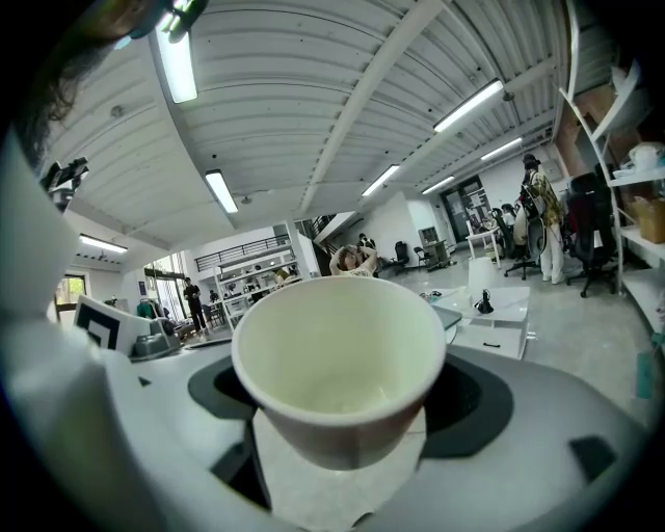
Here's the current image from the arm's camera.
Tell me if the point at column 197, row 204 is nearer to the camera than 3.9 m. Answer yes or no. yes
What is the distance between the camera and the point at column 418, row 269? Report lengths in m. 5.051
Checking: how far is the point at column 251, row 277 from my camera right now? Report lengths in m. 3.541
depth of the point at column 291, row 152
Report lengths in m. 2.109
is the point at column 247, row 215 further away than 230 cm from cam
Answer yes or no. yes
